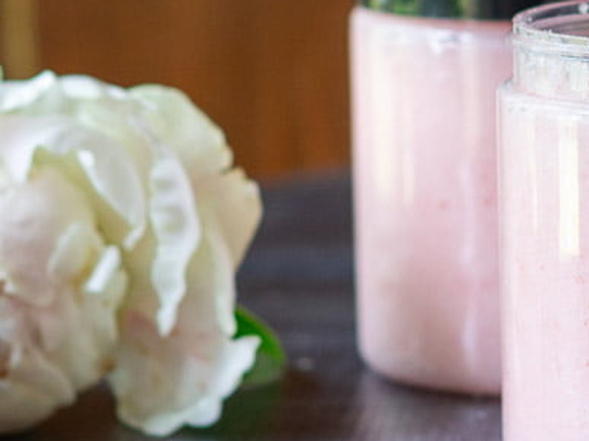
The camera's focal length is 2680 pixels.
the white peony petal at 183,355 grip opening (millimeters) = 26
